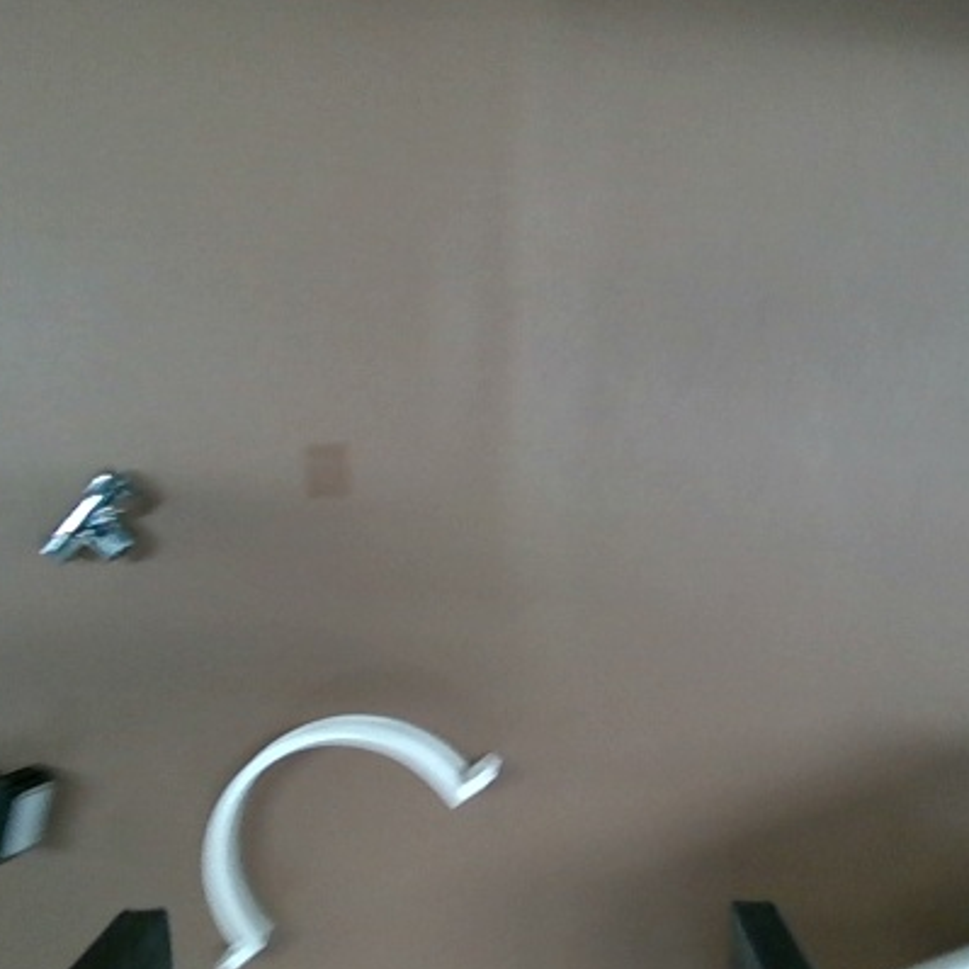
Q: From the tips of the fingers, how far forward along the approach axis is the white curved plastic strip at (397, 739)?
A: 37.0 cm
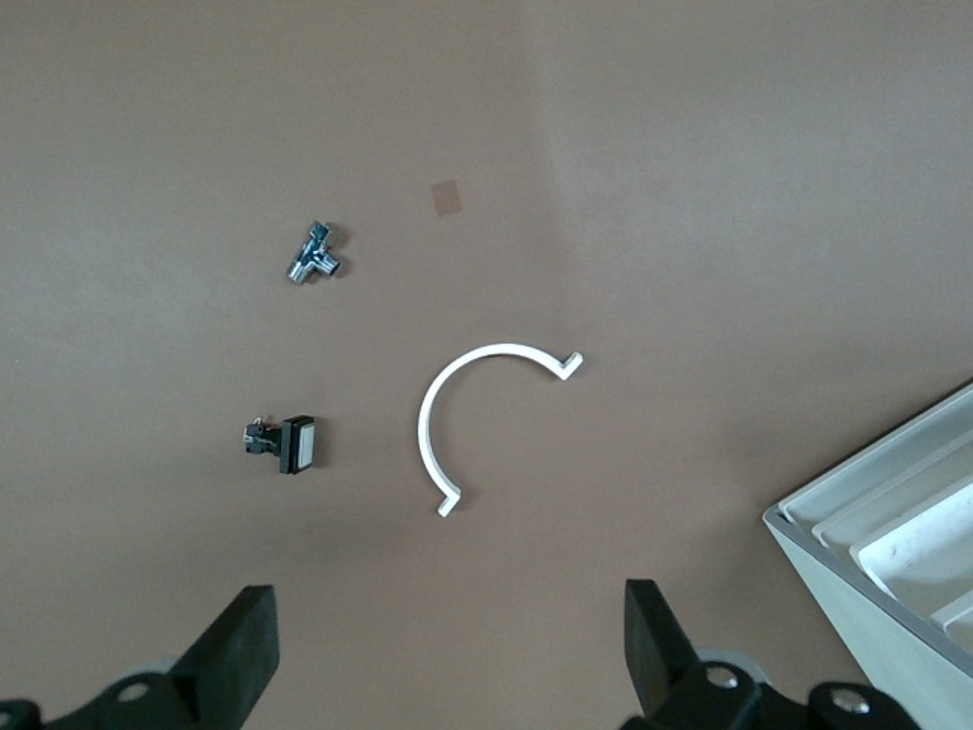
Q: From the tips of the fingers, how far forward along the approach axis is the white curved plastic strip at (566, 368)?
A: 38.2 cm
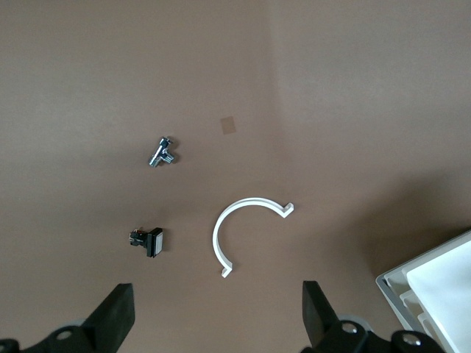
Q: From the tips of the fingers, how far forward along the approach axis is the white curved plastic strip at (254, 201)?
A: 37.8 cm
